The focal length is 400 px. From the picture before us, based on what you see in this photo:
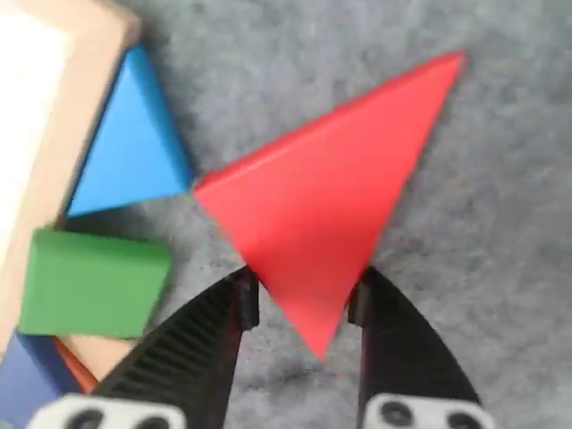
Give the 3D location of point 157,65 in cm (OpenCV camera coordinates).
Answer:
(-2.8, -3.2, 9.1)

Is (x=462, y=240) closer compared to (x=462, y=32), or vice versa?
(x=462, y=32)

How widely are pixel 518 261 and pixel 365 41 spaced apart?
0.07 metres

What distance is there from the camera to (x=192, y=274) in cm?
12.2

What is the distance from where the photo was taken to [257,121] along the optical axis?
0.10 m

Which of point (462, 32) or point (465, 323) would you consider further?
point (465, 323)

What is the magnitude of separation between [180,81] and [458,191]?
71 millimetres

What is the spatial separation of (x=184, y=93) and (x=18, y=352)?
9.5 centimetres

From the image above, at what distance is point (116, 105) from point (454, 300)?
0.337ft

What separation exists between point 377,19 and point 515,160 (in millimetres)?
46

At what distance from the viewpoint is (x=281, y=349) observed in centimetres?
13.4

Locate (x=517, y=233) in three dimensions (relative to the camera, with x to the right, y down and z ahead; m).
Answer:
(0.060, 0.006, 0.104)

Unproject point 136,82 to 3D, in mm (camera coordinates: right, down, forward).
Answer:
(-31, -27, 87)

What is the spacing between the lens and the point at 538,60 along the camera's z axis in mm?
84

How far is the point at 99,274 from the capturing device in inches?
4.29

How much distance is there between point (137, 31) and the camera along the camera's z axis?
0.282ft

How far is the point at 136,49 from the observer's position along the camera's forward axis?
0.09 metres

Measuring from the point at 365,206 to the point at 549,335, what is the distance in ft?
0.24

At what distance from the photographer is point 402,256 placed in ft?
0.36

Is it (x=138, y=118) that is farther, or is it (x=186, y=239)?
(x=186, y=239)

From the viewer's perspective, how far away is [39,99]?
93mm
